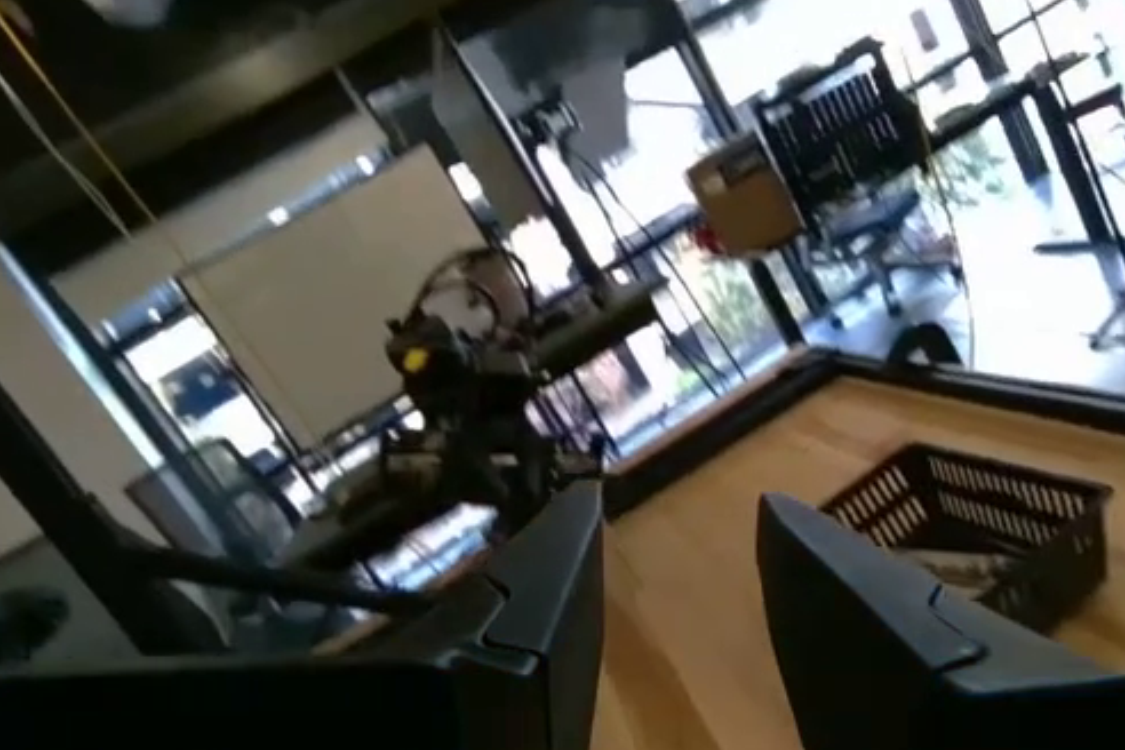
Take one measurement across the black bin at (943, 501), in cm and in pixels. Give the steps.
True span ~ 15.7 cm
Edges: (827, 501), (1106, 566)
Span in pixels = sqrt((1106 - 827)**2 + (566 - 501)**2) = 286 px
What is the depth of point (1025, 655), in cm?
6.2
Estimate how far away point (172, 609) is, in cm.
70.2
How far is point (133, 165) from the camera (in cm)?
327.2
